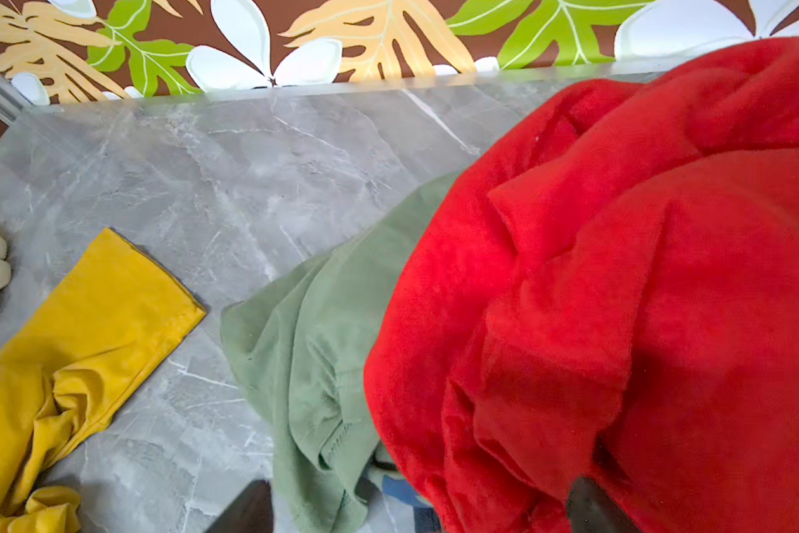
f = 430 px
**Question:** Along the approach direction, how far must the gripper still advance to reach the olive-green cloth at (318, 341)?
(a) 26 cm (b) 120 cm (c) 55 cm (d) 12 cm
**Answer:** (d)

**Question:** Is the olive-green cloth at (318, 341) left or right of the robot hand?
(a) left (b) right
**Answer:** (a)

**Question:** Estimate the gripper-frame move that brings the fingertips to the bright red cloth at (734, 308).
(a) 9 cm right, then 2 cm up, then 3 cm forward (b) 9 cm right, then 2 cm down, then 3 cm forward (c) 9 cm left, then 2 cm down, then 3 cm forward (d) 9 cm left, then 2 cm up, then 3 cm forward
**Answer:** (a)

